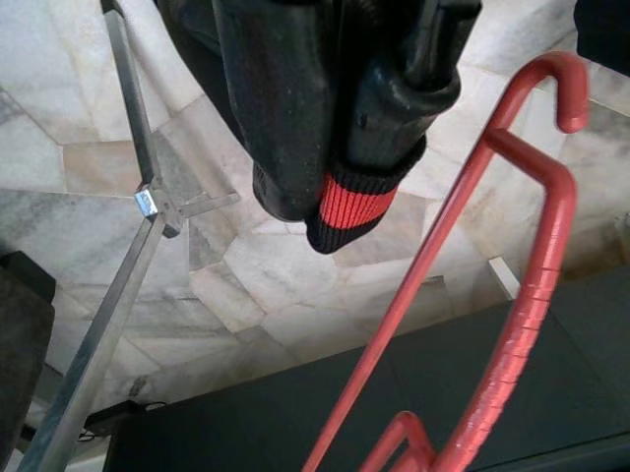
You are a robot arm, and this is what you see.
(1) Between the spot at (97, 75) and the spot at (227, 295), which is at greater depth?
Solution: The spot at (227, 295)
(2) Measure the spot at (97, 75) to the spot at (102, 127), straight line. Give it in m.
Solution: 0.125 metres
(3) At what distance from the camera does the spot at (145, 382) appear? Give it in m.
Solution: 1.041 metres
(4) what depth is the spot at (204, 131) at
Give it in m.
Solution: 0.902 metres
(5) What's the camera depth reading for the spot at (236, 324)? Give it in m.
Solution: 0.980 metres
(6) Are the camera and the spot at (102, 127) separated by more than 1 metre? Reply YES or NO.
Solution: NO
